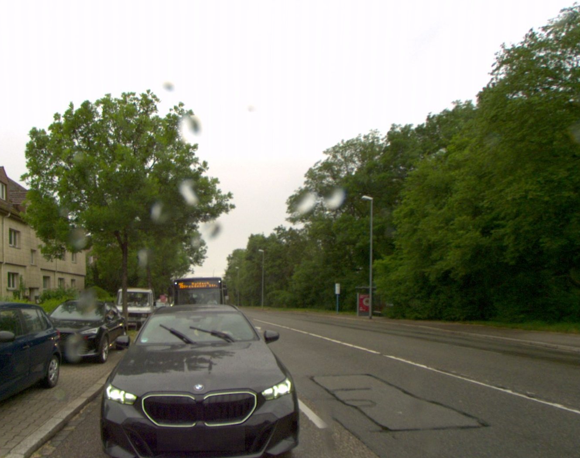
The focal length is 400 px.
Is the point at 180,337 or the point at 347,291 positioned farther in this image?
the point at 347,291

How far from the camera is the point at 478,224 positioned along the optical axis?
2477 centimetres

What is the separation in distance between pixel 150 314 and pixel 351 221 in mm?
30467

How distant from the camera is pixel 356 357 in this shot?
1077 cm

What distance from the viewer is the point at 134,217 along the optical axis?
483 inches

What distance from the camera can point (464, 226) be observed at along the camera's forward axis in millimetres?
24775

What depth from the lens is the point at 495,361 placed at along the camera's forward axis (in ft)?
36.7

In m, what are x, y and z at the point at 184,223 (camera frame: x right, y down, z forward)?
(-4.18, -0.23, 15.24)

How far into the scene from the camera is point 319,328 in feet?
71.7

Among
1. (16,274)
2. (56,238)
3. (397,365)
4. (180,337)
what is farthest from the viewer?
(16,274)

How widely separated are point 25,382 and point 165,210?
865 cm

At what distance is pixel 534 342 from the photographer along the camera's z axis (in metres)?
17.0

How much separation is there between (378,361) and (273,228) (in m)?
63.8

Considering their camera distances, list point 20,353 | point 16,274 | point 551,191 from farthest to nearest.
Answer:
1. point 16,274
2. point 551,191
3. point 20,353

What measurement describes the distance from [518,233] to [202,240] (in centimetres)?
2855

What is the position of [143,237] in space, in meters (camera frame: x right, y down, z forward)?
(-6.69, 0.33, 17.27)

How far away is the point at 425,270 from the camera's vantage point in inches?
1111

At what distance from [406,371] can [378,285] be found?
3386 centimetres

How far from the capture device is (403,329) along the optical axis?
23.6 m

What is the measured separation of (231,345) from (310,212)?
158 feet

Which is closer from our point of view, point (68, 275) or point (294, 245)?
point (68, 275)

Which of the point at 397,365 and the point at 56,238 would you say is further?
the point at 56,238

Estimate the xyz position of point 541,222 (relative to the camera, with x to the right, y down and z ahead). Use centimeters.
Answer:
(902, 3, 1772)
